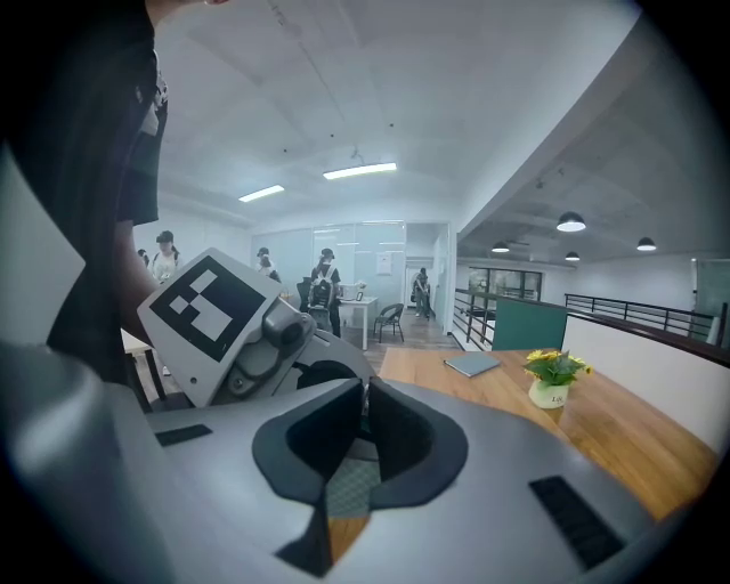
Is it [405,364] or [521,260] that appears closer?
[405,364]

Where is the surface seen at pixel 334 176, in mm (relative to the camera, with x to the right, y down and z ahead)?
(-532, -2041, 2694)

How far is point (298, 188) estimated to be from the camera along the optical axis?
10.885 feet

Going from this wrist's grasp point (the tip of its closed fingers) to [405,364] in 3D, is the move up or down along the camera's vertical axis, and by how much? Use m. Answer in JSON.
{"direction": "down", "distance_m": 0.275}

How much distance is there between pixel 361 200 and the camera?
11.774 ft

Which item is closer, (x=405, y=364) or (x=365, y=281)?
(x=405, y=364)

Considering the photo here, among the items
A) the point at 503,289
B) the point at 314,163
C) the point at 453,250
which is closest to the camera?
the point at 314,163

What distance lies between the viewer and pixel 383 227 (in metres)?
3.549

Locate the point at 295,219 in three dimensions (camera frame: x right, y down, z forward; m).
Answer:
(-1.703, -1.788, 3.924)

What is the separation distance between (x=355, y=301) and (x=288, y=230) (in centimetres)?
265.4

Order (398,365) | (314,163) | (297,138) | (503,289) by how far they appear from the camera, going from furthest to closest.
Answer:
(503,289)
(314,163)
(297,138)
(398,365)

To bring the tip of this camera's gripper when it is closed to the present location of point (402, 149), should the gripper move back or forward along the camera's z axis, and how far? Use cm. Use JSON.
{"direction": "forward", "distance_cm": 212.4}

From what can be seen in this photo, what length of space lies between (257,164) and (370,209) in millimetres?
2445

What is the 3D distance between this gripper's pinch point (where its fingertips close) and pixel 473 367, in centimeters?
74.9

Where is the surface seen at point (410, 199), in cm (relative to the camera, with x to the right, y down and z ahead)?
(96.8, -199.7, 339.1)

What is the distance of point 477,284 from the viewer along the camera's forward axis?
14.457 ft

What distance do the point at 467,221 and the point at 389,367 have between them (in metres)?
3.196

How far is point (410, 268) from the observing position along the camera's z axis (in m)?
4.466

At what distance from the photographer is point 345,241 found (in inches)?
145.40

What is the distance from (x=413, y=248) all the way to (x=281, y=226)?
11.174 feet

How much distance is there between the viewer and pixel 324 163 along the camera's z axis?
8.592 feet

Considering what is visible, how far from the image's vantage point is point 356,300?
289.9 centimetres

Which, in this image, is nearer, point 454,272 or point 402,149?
point 402,149

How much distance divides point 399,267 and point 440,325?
5.551 feet

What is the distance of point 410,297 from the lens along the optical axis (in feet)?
15.109

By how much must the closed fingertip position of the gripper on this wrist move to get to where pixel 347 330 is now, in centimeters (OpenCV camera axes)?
(-36.2, 75.1, 344.9)

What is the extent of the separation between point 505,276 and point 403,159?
163.97 inches
